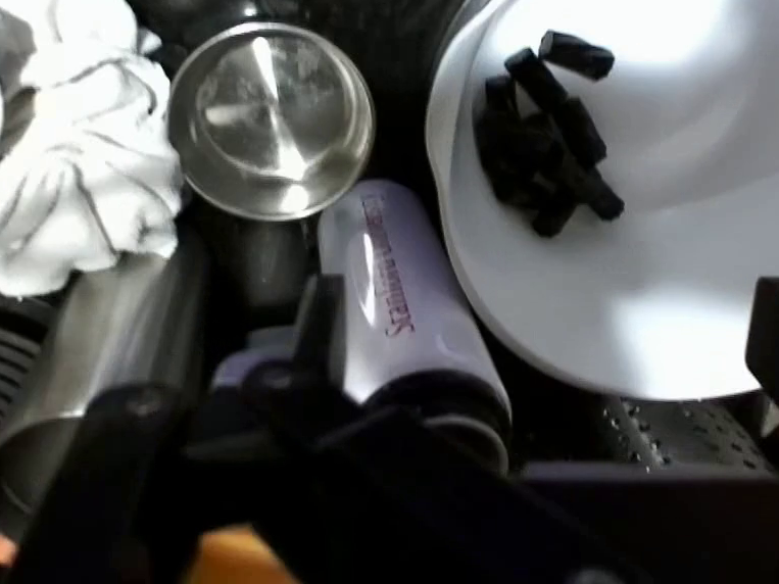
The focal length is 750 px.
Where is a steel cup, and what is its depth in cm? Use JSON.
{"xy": [273, 120], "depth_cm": 42.4}
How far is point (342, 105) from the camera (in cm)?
41.9
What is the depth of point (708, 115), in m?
0.455
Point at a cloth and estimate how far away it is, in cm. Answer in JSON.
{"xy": [52, 125], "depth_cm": 34.2}
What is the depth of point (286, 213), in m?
0.425
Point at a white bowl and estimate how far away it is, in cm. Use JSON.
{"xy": [727, 155], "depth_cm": 45.4}
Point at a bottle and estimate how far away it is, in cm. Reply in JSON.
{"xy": [409, 289], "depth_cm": 33.4}
